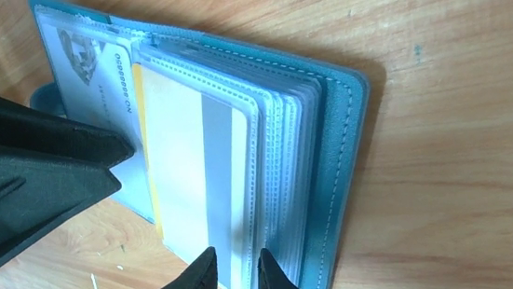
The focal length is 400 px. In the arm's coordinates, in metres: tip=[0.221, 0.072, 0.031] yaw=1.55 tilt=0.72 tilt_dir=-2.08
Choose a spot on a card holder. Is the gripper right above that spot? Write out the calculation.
Card holder: at (307, 94)
Spot straight below the gripper: (244, 251)
Offset right in the picture ≈ 0.020 m
Offset up in the picture ≈ 0.062 m
Picture right, in the arm's axes = (cos(yaw), sin(yaw)) = (cos(1.55), sin(1.55)) = (0.021, 1.000)
Picture up, in the arm's axes = (-sin(yaw), cos(yaw)) = (-1.000, 0.021)
Move = offset right · picture right + offset up · picture up = 0.020 · (0.021, 1.000) + 0.062 · (-1.000, 0.021) = (-0.062, 0.021) m
Target = tip + move = (0.221, 0.072) + (-0.062, 0.021) = (0.159, 0.093) m
Length of the move = √((-0.062)² + 0.021²) = 0.065 m
Lined up (within 0.02 m)? 0.065 ≥ 0.02, so no
